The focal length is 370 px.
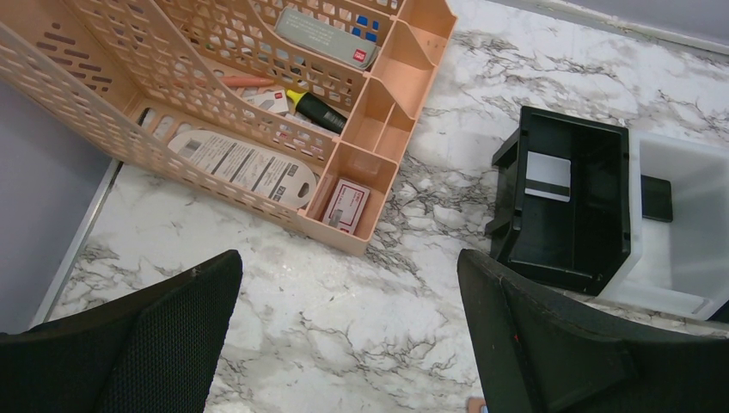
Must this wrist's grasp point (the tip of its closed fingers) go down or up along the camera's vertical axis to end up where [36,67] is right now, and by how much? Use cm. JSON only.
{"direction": "up", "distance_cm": 11.2}

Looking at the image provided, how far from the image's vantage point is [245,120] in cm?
39.9

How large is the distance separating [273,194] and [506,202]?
24.8 cm

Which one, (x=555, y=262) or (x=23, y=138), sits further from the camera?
(x=555, y=262)

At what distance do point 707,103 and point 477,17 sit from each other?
342mm

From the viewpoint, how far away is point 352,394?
37.8 cm

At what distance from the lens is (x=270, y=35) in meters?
0.384

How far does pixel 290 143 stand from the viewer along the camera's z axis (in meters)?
0.406

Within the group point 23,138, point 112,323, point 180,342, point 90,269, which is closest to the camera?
point 112,323

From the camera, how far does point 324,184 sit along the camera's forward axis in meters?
0.367

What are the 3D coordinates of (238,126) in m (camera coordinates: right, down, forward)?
(-0.146, -0.096, 0.418)

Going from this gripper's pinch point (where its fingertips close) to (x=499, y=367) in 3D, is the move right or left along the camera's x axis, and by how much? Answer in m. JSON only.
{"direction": "right", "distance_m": 0.045}

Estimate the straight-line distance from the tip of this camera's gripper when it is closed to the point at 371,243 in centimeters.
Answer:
27.5

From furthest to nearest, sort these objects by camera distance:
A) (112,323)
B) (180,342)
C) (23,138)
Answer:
(23,138) → (180,342) → (112,323)

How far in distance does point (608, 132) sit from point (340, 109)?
0.989ft

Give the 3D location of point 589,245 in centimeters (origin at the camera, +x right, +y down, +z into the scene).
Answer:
(24.5, 3.8, 41.0)

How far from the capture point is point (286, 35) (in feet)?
1.368

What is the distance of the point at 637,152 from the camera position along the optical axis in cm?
39.1

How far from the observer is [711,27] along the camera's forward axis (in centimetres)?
53.9

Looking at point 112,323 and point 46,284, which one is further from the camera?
point 46,284

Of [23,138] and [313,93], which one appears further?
[313,93]

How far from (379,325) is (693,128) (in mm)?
500

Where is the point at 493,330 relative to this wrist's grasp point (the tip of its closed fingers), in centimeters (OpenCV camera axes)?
(4.5, 1.7, -3.9)

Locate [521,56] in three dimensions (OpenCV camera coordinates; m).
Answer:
(0.212, -0.214, 0.513)

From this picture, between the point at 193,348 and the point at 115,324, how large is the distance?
0.035m

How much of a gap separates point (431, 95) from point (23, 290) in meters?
0.505

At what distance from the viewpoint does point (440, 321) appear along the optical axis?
1.329 ft
